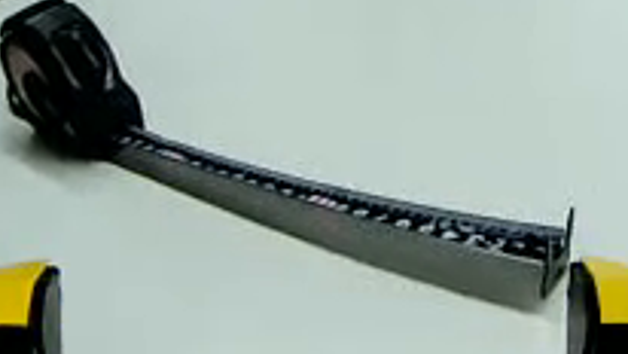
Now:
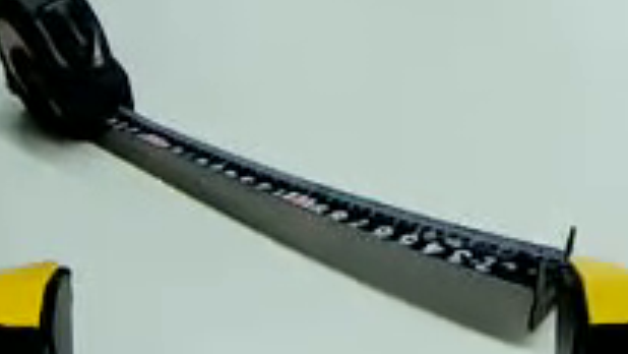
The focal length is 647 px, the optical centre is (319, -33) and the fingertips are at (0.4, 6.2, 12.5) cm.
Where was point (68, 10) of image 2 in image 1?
[81, 35]
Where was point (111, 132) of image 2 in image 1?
[125, 150]
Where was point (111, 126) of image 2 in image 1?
[124, 145]
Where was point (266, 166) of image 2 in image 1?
[285, 174]
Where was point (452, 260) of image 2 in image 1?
[467, 244]
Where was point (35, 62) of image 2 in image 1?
[48, 86]
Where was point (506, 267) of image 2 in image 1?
[516, 246]
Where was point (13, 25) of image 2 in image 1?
[28, 51]
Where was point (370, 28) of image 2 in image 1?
[363, 44]
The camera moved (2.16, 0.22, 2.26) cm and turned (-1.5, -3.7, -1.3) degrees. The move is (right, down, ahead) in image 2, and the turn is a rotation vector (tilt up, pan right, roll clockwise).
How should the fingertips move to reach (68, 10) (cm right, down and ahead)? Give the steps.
Match in image 1: (81, 35)
Lens distortion: significant, but it mostly cancels in the depth
With the camera's turn undone = (81, 35) rotated by (1.5, 3.7, 1.3) degrees = (127, 12)
Disparity in x = 127 - 68 = 59 px
Pixels from centre = 127 - 319 = -192 px
Depth = (focal length * move right - pixels from centre * move ahead) / disparity = (647 * 2.16 - (-192) * 2.26) / 59 = (1397.52 - (-433.92)) / 59 = 1831.44 / 59 = 31.0 cm
Right of the camera ~ -12.7 cm
Down from the camera ~ 2.2 cm
From the fingertips = (right, down, depth) - fingertips = (-12.7, 2.2, 31.0) - (0.4, 6.2, 12.5) = (-13.1, -4.0, 18.5) cm
Between the fingers? no
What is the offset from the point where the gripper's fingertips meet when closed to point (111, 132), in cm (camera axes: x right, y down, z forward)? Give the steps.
Match in image 1: (125, 150)
Lens distortion: significant, but it mostly cancels in the depth
With the camera's turn undone = (125, 150) rotated by (1.5, 3.7, 1.3) degrees = (167, 125)
Disparity in x = 167 - 111 = 56 px
Pixels from centre = 167 - 319 = -152 px
Depth = (focal length * move right - pixels from centre * move ahead) / disparity = (647 * 2.16 - (-152) * 2.26) / 56 = (1397.52 - (-343.52)) / 56 = 1741.04 / 56 = 31.1 cm
Right of the camera ~ -10.6 cm
Down from the camera ~ 8.4 cm
From the fingertips = (right, down, depth) - fingertips = (-10.6, 8.4, 31.1) - (0.4, 6.2, 12.5) = (-11.0, 2.2, 18.6) cm
Between the fingers? no
